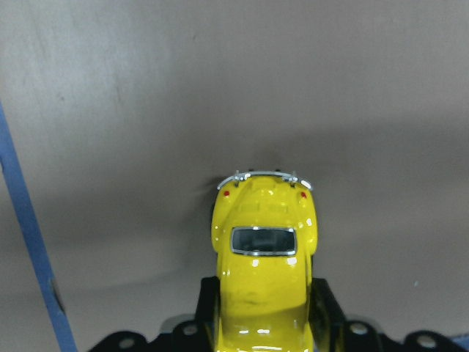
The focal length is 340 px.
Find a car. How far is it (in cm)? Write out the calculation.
Position in the image: (264, 223)
Opposite edges: (217, 261), (311, 261)
Span in pixels = 311 − 217 = 94 px
True span ≈ 3.8 cm
Distance = focal length × true span / span in pixels = 340 × 3.8 / 94 = 13.7 cm
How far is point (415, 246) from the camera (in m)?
0.171
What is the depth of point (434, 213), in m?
0.166
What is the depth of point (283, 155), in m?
0.163
